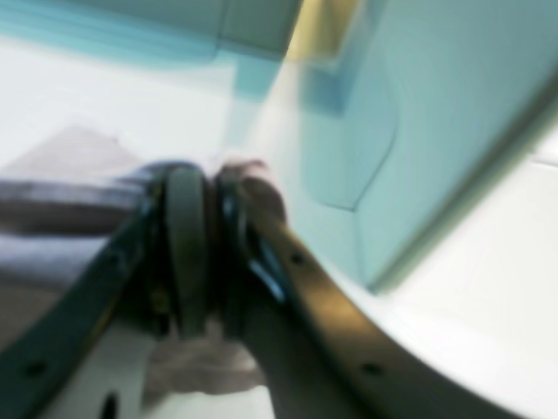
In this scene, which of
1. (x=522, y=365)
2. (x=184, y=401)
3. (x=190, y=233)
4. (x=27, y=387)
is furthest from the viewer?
(x=522, y=365)

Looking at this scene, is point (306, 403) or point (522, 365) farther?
point (522, 365)

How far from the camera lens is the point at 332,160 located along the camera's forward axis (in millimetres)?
483

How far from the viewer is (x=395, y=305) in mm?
373

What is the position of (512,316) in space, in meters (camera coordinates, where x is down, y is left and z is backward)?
(0.100, -0.210, -0.410)

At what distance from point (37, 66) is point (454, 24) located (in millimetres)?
414

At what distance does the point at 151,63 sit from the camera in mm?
503

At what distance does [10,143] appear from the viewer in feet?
1.140

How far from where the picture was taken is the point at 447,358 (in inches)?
13.90

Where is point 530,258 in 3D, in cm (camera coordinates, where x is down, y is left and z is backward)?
(5.3, -25.9, -47.7)

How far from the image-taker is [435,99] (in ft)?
1.062

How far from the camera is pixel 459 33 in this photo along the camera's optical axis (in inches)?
12.26

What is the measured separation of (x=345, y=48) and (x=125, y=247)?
0.573m

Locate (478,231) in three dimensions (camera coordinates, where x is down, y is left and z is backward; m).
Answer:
(0.025, -0.209, -0.480)

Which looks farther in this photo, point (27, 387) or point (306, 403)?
point (306, 403)

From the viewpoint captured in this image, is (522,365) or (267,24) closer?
(522,365)

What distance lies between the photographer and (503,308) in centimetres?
41.4

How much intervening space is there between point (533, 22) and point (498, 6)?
0.041 meters

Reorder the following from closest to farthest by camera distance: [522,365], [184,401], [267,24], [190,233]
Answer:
[190,233], [184,401], [522,365], [267,24]

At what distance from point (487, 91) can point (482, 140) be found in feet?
0.101

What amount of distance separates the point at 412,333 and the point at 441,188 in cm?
13.4

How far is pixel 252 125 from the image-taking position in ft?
1.582

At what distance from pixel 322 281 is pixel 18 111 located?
420 mm
